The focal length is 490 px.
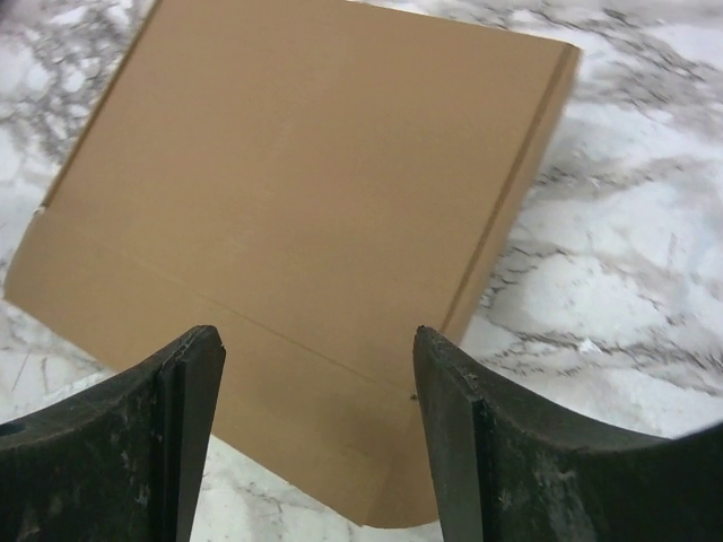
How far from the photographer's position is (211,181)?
266 mm

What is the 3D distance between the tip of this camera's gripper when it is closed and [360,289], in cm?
8.3

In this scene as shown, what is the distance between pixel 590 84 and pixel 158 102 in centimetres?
25.7

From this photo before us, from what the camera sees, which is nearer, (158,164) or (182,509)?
(182,509)

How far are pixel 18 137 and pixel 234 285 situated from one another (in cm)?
30.2

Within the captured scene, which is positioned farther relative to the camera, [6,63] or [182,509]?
[6,63]

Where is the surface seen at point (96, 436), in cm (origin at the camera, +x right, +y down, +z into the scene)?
(-3.9, 2.5, 7.0)

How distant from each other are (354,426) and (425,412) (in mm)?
96

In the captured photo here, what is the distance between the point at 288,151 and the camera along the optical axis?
0.847 feet

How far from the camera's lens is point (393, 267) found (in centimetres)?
22.9

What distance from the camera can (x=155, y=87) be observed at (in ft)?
0.963

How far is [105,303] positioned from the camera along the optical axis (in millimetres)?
265

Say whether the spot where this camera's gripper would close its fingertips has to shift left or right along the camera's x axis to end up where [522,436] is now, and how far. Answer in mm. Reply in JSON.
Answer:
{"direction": "right", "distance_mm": 36}

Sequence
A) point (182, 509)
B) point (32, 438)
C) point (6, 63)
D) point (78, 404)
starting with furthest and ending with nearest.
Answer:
point (6, 63)
point (182, 509)
point (78, 404)
point (32, 438)

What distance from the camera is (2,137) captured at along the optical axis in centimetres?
40.6

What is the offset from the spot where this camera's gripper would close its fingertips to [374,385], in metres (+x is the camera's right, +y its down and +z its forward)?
(0.020, 0.031, 0.070)

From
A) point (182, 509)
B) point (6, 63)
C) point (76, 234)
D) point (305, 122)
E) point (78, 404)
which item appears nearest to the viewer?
point (78, 404)

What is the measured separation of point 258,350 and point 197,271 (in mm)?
56

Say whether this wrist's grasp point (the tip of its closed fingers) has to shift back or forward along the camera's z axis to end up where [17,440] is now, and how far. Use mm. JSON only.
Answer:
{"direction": "back", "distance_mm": 86}

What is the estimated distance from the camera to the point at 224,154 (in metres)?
0.268

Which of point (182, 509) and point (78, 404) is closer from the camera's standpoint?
point (78, 404)

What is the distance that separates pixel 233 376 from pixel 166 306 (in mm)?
55

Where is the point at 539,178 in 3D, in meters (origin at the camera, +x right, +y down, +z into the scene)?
(0.101, -0.053, 0.287)

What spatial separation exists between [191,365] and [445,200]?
0.498ft

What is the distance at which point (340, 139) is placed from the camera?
25.2cm

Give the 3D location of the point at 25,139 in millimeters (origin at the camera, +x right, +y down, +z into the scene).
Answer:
(-286, -112, 398)

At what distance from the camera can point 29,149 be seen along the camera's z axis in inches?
15.51
